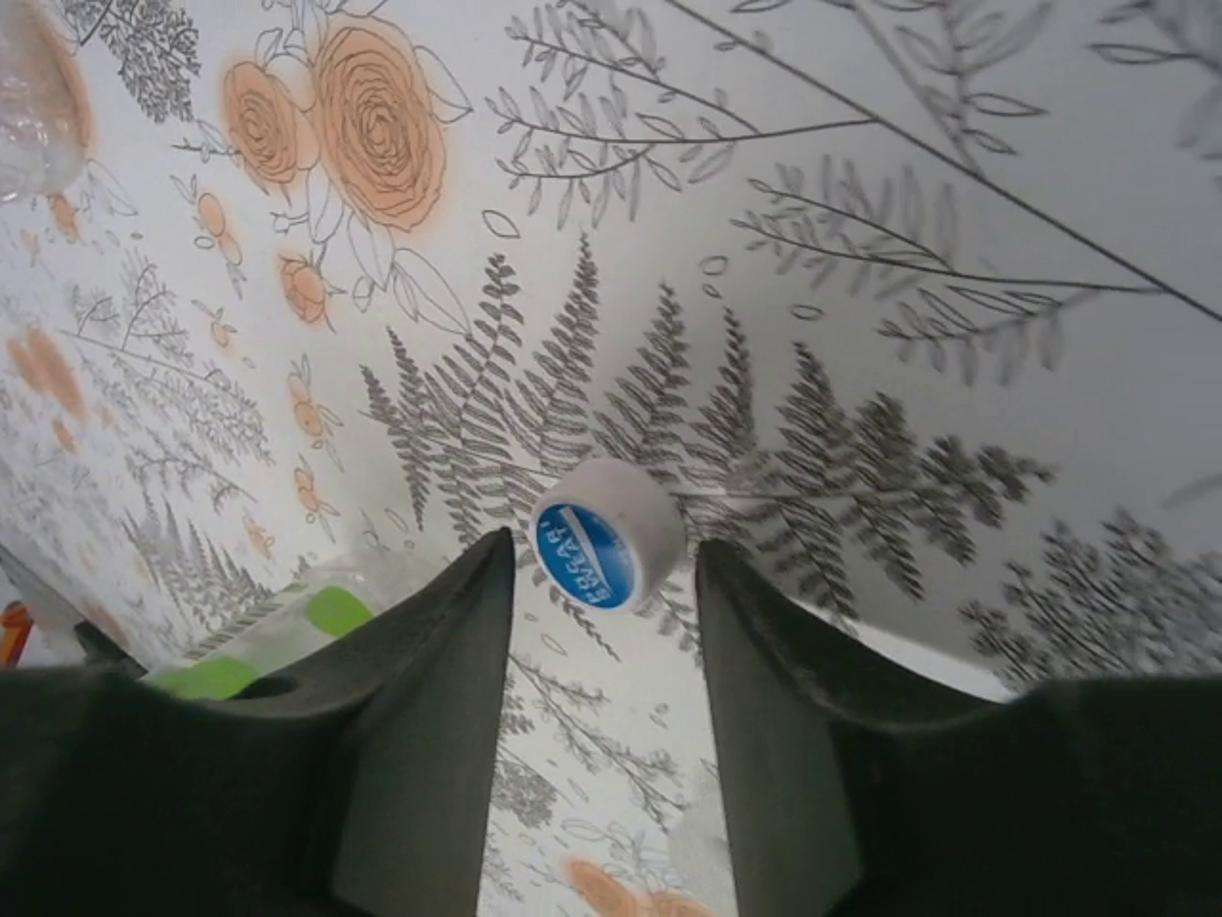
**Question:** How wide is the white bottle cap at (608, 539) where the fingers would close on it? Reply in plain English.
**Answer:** For the white bottle cap at (608, 539), the width is 2.7 cm.

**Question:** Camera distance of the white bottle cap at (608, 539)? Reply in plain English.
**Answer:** Looking through the camera, the white bottle cap at (608, 539) is about 13.9 cm away.

